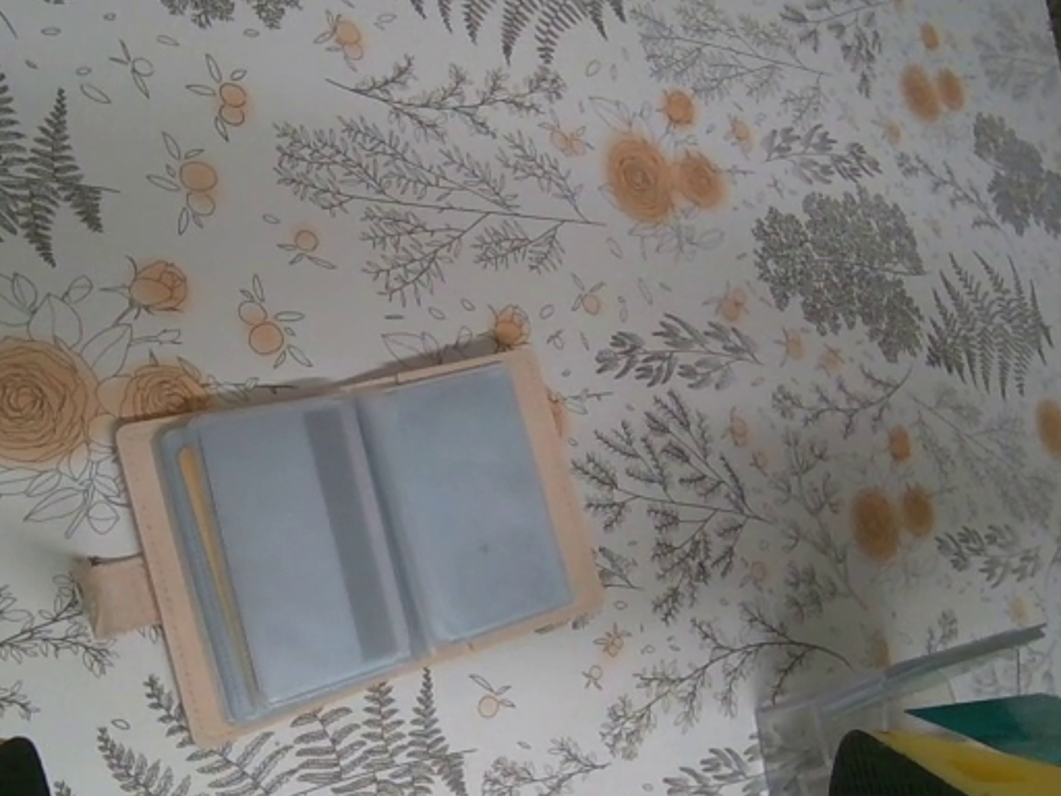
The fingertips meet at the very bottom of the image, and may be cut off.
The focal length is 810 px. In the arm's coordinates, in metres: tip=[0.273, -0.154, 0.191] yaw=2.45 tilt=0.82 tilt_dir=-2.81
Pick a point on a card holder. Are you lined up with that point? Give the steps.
Card holder: at (353, 539)
Where the gripper would land, going straight down: (155, 707)
Gap right in the image ~ 0.060 m
Gap up in the image ~ 0.054 m
Image right, in the arm's axes = (cos(yaw), sin(yaw)) = (cos(2.45), sin(2.45)) = (-0.770, 0.638)
Image up, in the arm's axes = (-sin(yaw), cos(yaw)) = (-0.638, -0.770)
Move = gap right * image right + gap up * image up = 0.060 * (-0.770, 0.638) + 0.054 * (-0.638, -0.770) = (-0.081, -0.003) m
Goal = tip + move = (0.273, -0.154) + (-0.081, -0.003) = (0.192, -0.157) m
Distance to move = sqrt((-0.081)**2 + (-0.003)**2) = 0.081 m
Lined up (within 0.02 m)? 0.081 >= 0.02, so no
